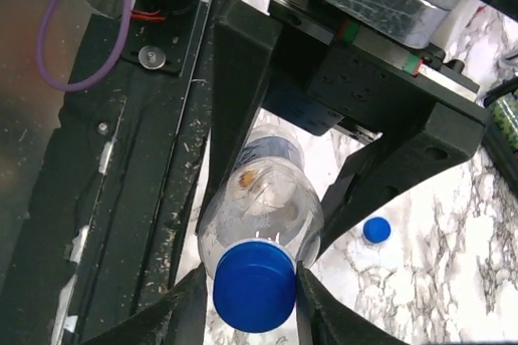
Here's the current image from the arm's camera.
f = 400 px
need width of the loose blue cap at (376, 230)
Answer:
approximately 3.3 cm
what is distance of the loose blue cap at (376, 230) to the camera
Answer:
approximately 45.9 cm
